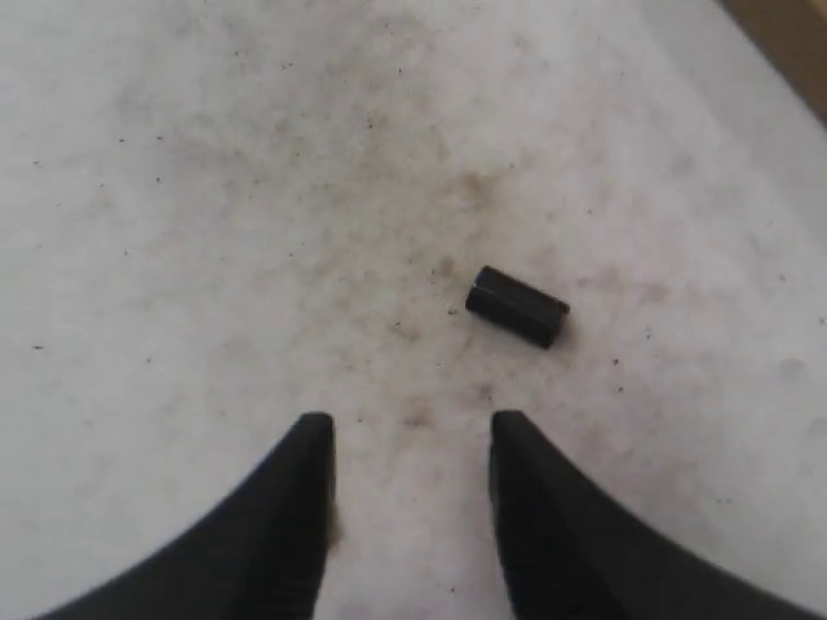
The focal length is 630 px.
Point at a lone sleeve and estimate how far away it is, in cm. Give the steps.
Position in the image: (517, 306)
Edges: (471, 284), (561, 329)
Apparent size = √((561 − 471)² + (329 − 284)²) = 101 px
Real size ≈ 3.4 cm
Depth = focal length × real size / apparent size = 630 × 3.4 / 101 = 21.2 cm
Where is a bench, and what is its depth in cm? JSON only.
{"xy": [194, 194], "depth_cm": 24.5}
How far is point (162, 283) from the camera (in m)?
0.238
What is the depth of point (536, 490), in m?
0.088
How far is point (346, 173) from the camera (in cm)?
24.1
